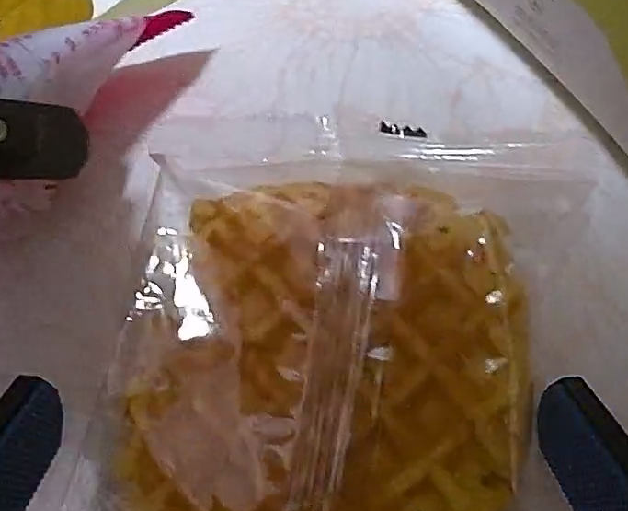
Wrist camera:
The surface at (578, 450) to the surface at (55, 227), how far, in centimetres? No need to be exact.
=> 16 centimetres
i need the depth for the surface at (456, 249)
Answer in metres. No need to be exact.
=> 0.13 metres
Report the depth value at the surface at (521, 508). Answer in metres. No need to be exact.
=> 0.12 metres
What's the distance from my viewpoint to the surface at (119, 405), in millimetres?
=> 142 millimetres
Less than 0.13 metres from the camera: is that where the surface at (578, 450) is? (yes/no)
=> yes
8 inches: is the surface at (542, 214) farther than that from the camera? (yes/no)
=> no
